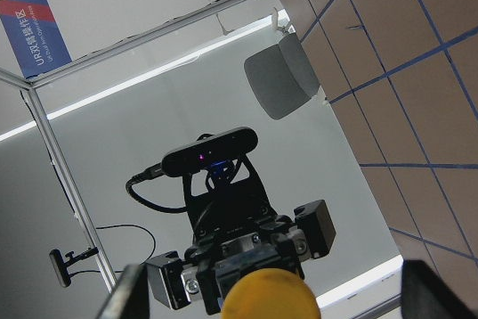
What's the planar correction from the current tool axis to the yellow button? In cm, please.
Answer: 0.0 cm left, then 1.7 cm down
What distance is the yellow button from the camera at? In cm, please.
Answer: 16.8 cm
